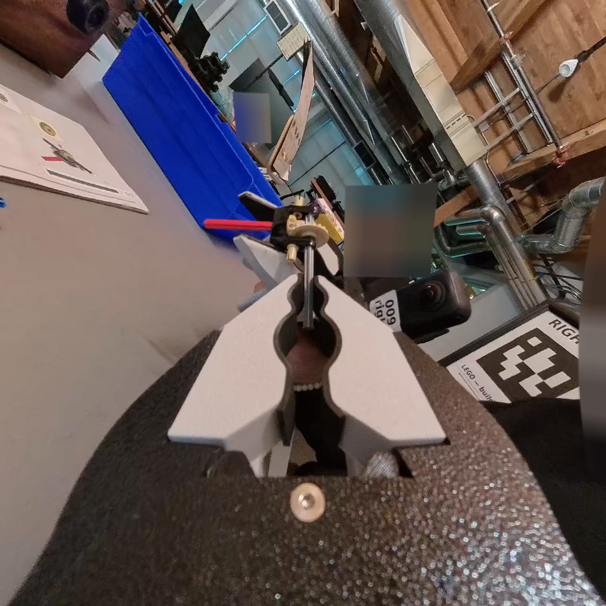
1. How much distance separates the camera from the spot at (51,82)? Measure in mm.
It's 296 mm away.
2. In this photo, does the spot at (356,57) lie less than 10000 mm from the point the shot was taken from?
yes
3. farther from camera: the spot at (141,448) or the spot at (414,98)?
It's the spot at (414,98).
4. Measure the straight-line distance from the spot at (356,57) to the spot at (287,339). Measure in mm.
5997 mm
